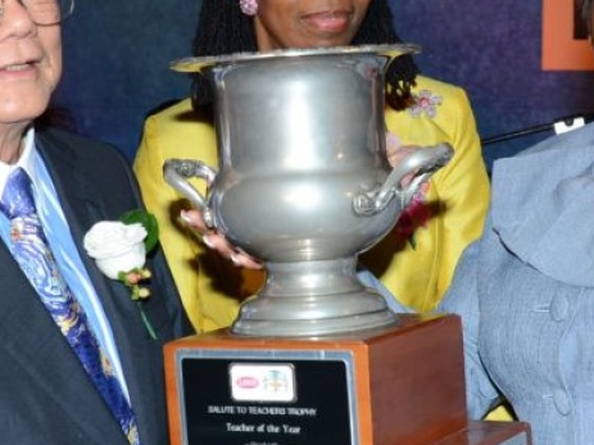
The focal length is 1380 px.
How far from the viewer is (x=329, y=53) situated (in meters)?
1.56

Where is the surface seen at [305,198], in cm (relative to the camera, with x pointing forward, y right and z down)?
(155, 1, -3)

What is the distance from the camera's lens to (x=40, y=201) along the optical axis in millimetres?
1937

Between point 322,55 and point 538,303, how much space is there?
0.49 metres

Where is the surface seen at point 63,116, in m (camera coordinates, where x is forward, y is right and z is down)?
(6.50, -1.10, -0.50)

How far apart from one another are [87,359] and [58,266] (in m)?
0.15

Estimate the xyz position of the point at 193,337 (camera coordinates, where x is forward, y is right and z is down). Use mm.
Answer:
(1615, -121, 135)

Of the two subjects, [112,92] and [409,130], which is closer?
[409,130]

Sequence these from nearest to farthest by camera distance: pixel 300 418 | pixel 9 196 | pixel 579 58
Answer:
pixel 300 418 → pixel 9 196 → pixel 579 58

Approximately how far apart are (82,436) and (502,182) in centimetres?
70

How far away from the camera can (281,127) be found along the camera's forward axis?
1.56 metres

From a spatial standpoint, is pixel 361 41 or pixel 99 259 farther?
pixel 361 41

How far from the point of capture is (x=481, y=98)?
6120mm

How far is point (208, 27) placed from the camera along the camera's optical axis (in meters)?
2.64

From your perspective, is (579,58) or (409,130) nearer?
(409,130)

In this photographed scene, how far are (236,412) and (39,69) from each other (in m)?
0.54

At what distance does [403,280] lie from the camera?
2466mm

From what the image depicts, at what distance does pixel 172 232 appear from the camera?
248 cm

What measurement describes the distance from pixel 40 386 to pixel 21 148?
0.38 meters

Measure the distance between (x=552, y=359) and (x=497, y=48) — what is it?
443 centimetres

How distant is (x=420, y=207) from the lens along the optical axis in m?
2.42

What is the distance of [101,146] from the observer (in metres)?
2.21

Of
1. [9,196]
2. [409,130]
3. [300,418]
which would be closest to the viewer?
[300,418]
